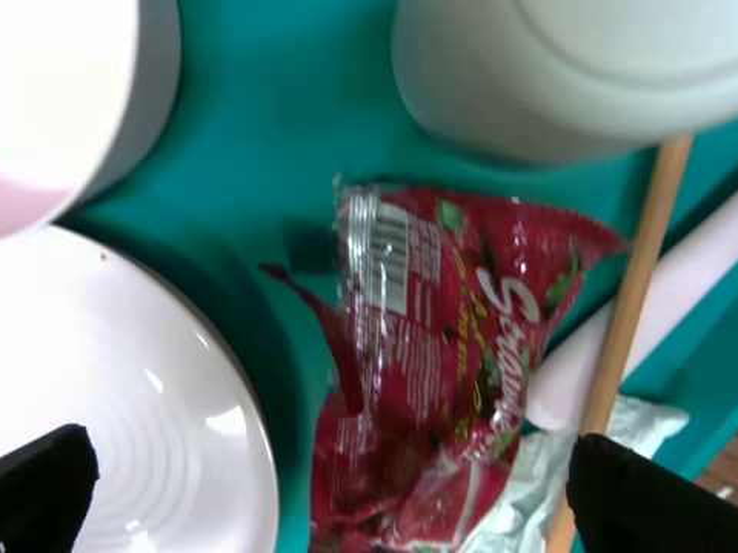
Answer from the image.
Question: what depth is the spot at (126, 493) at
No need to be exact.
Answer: The spot at (126, 493) sits about 19 centimetres away.

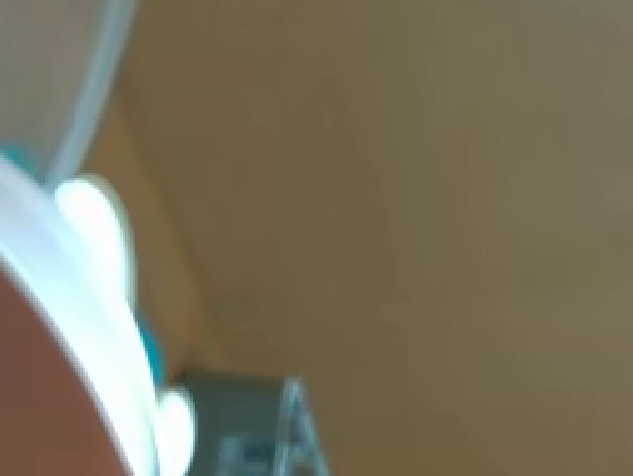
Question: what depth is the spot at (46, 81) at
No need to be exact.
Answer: The spot at (46, 81) sits about 35 centimetres away.

